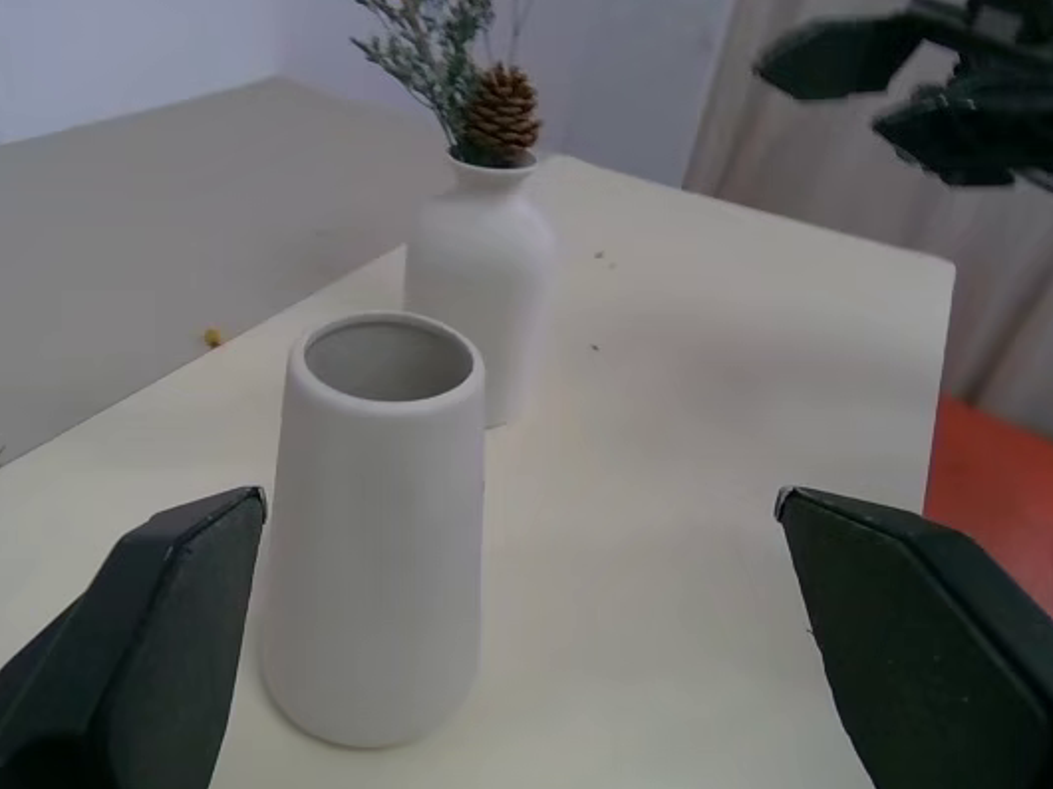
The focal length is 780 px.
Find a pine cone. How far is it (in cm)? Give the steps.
Location: (503, 126)
Edges: (489, 153), (526, 74)
Size in the image = √((526 − 489)² + (153 − 74)²) = 87 px
Real size ≈ 3.8 cm
Distance = focal length × real size / size in the image = 780 × 3.8 / 87 = 34.1 cm
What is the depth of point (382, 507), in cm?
22.0
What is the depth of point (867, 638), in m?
0.083
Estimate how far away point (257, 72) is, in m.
0.910
